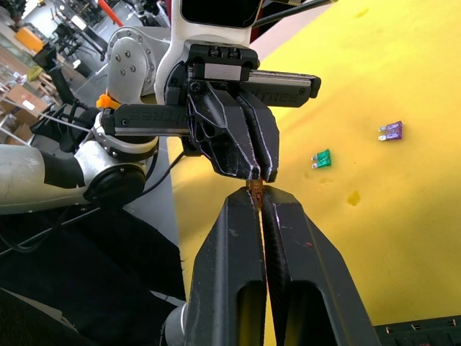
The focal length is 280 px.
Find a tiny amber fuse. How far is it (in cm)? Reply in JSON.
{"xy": [256, 187], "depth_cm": 8.8}
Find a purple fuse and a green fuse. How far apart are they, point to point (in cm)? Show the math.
Purple fuse: pixel (390, 132), depth ≈ 24.7 cm
Green fuse: pixel (323, 158), depth ≈ 27.6 cm
Difference across the image ≈ 5.5 cm
Depth difference = 27.6 − 24.7 = 2.9 cm
Distance = √(difference across the image² + depth difference²) = √(5.5² + 2.9²) = 6.2 cm
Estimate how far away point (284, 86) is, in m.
0.17
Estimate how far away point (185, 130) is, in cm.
16.4
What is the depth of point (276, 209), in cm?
7.5
